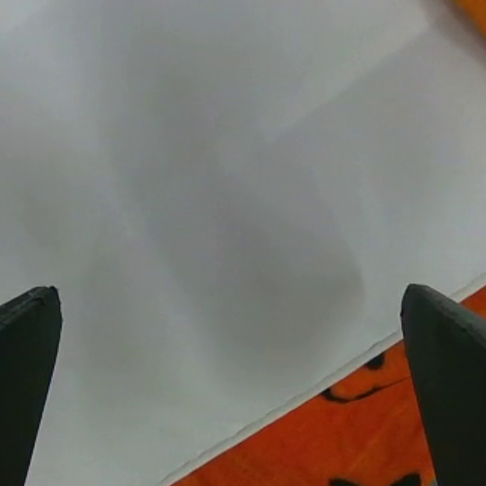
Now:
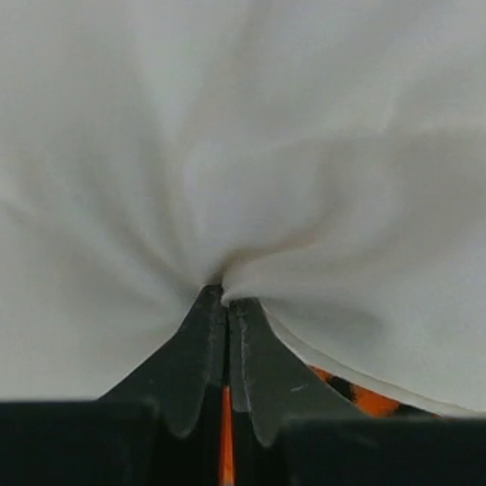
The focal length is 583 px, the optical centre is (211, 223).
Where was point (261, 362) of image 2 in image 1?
on the gripper
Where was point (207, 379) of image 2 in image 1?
on the gripper
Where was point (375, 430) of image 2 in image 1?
on the gripper
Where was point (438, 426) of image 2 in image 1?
on the gripper
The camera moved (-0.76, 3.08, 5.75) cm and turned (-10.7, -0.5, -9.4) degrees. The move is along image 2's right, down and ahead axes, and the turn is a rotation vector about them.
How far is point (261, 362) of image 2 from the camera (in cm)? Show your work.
Match in image 1: it moves with the camera, so can't triangulate
Depth ~ 9.3 cm
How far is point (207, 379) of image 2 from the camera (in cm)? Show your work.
Match in image 1: it moves with the camera, so can't triangulate
Depth ~ 8.6 cm
